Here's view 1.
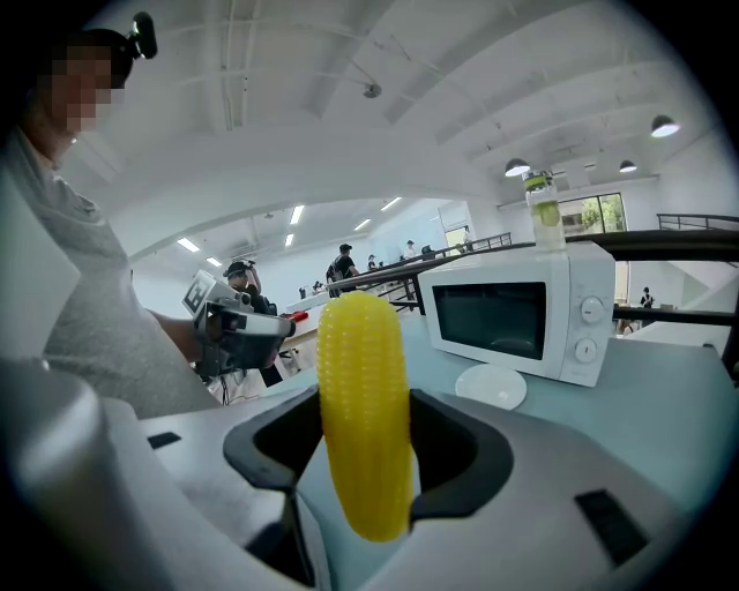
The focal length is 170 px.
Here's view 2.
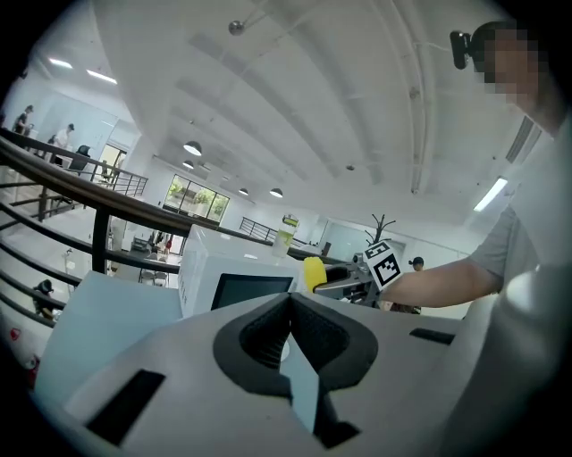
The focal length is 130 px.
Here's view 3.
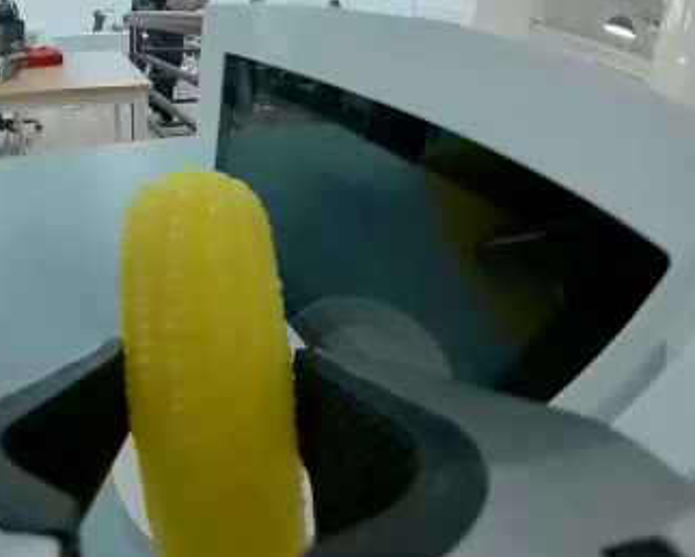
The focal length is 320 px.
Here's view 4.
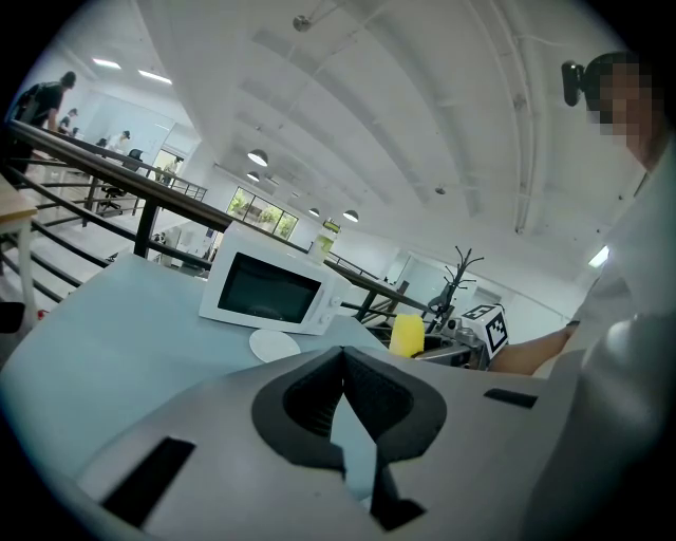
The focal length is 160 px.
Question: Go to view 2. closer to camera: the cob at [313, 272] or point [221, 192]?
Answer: the cob at [313, 272]

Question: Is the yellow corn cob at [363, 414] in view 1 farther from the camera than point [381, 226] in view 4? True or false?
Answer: false

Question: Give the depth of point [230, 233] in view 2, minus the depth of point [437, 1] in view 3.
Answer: -3.13 m

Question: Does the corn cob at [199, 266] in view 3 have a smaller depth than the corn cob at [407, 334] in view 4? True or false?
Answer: true

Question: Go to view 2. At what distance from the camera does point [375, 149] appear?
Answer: 2.66 m

